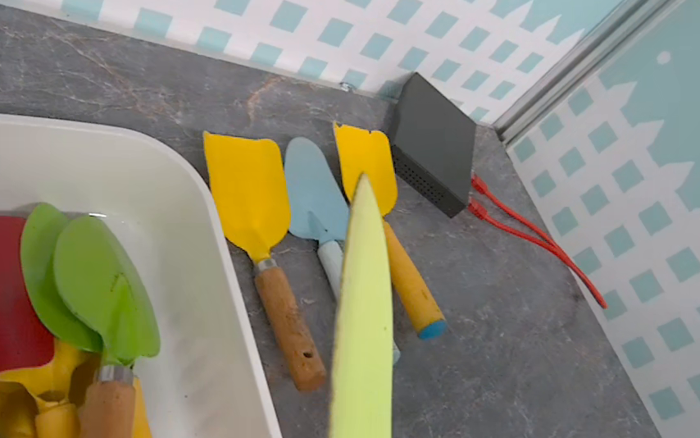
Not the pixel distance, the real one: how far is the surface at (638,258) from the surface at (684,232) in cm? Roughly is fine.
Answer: 6
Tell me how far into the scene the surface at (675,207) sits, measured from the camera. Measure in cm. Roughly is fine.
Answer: 68
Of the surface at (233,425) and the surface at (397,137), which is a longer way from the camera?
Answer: surface at (397,137)
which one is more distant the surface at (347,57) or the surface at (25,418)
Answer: surface at (347,57)
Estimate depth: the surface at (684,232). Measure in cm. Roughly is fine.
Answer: 67
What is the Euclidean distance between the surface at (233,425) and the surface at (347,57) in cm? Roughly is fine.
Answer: 43
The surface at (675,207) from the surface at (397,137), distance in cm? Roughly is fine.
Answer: 37
